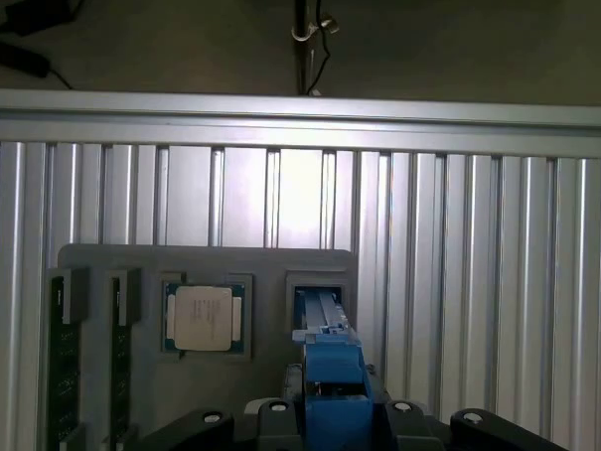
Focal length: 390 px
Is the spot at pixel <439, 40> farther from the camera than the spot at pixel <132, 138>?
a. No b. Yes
b
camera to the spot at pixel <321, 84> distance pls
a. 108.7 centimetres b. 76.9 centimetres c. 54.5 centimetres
a
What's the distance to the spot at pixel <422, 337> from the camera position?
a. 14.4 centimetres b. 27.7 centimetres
b
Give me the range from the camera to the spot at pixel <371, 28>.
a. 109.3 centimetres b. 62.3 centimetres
a
